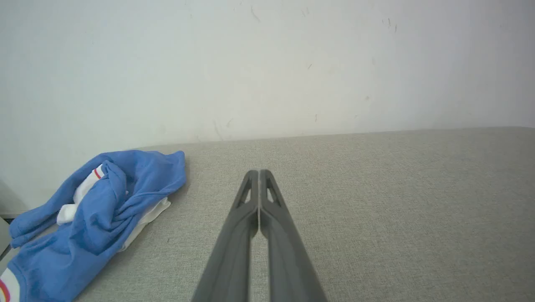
Which of the two, the spot at [352, 123] or the garment at pixel [96, 213], is further from the camera? the spot at [352, 123]
Give me the range from the camera to the spot at [355, 58]. Use centimetres. 46.5 cm
Please identify which of the spot at [137, 281] and the spot at [191, 26] is nearest the camera. the spot at [137, 281]
